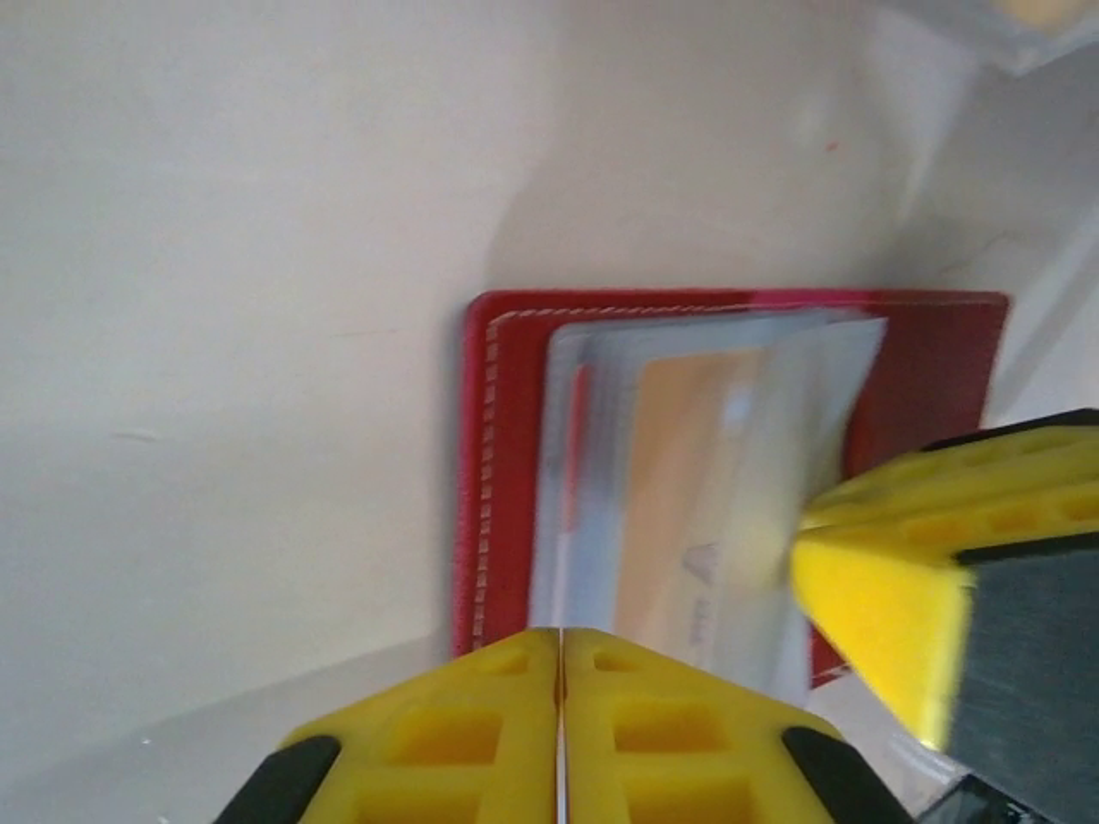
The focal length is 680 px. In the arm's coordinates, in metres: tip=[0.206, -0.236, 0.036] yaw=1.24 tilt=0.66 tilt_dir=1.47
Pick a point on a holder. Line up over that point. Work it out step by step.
Holder: pixel (498, 464)
Where the gripper would land: (500, 610)
Offset right in the picture ≈ 0.001 m
Offset up in the picture ≈ 0.024 m
Picture right, in the arm's axes = (cos(yaw), sin(yaw)) = (cos(1.24), sin(1.24)) = (0.325, 0.946)
Picture up, in the arm's axes = (-sin(yaw), cos(yaw)) = (-0.946, 0.325)
Move = offset right * picture right + offset up * picture up = 0.001 * (0.325, 0.946) + 0.024 * (-0.946, 0.325) = (-0.022, 0.009) m
Target = tip + move = (0.206, -0.236) + (-0.022, 0.009) = (0.184, -0.227) m
Length of the move = sqrt((-0.022)^2 + 0.009^2) = 0.024 m
Lined up to begin with (within 0.02 m)? 0.024 >= 0.02, so no
